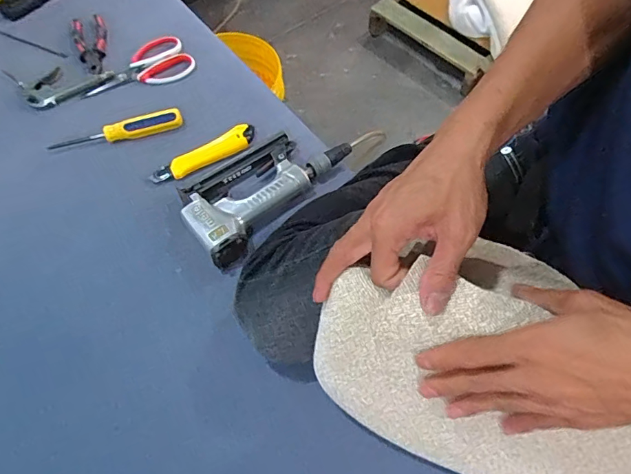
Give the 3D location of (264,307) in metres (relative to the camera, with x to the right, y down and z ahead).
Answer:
(-0.051, 0.071, 0.445)

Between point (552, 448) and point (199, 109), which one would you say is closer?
point (552, 448)

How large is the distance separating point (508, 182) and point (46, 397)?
58.3cm

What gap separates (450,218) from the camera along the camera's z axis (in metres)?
0.303

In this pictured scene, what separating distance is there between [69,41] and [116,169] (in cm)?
31.1

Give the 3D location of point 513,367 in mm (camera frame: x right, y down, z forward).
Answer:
(134, 88, 300)

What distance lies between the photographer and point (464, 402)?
34.9 cm

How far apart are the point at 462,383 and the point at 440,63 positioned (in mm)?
1783

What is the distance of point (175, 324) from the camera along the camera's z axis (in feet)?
1.797

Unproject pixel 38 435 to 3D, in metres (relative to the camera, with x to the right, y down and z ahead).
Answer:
(-0.326, 0.233, 0.521)

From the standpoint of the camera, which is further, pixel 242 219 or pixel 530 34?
pixel 242 219

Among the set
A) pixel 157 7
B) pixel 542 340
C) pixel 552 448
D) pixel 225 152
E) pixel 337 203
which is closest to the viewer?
pixel 542 340

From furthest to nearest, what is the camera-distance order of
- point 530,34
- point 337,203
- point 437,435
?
1. point 337,203
2. point 437,435
3. point 530,34

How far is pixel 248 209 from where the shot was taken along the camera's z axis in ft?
1.936

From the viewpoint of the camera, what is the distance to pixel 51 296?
591 millimetres

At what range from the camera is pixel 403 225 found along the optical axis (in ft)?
1.018

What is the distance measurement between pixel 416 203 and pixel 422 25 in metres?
1.700

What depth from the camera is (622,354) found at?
0.864 feet

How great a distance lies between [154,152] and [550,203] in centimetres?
53.3

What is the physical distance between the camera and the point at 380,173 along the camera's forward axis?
1.881 feet

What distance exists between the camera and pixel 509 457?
1.304 ft

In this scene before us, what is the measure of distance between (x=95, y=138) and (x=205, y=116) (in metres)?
0.168
